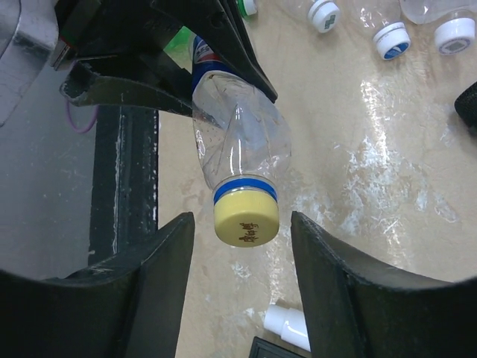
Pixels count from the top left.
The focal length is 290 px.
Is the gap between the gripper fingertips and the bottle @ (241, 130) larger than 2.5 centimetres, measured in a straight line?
Yes.
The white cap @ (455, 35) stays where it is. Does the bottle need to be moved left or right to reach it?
right
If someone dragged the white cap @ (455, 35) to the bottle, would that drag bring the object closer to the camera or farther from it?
closer
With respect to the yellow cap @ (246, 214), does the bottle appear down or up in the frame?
up
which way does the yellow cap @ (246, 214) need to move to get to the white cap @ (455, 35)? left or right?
right
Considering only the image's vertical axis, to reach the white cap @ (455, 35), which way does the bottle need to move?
up
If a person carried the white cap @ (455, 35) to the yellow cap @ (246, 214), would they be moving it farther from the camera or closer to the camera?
closer
